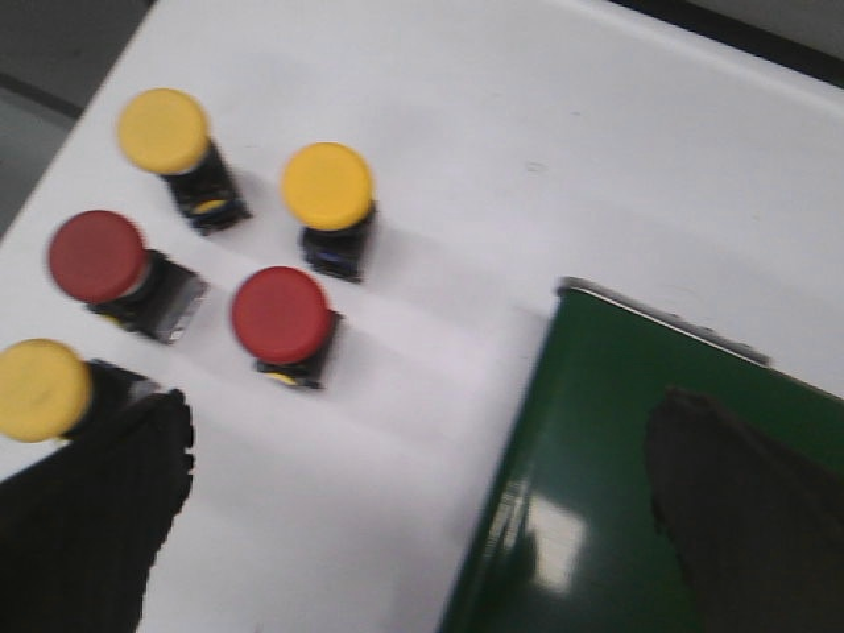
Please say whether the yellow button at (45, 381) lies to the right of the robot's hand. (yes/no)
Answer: no
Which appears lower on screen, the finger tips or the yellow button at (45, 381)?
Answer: the finger tips
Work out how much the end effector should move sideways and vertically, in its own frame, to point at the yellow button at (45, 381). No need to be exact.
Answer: left 14 cm; down 4 cm
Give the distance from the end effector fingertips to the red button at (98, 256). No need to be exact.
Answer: roughly 19 cm
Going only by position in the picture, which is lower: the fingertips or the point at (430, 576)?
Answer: the point at (430, 576)
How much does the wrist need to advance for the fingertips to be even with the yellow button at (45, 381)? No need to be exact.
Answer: roughly 12 cm
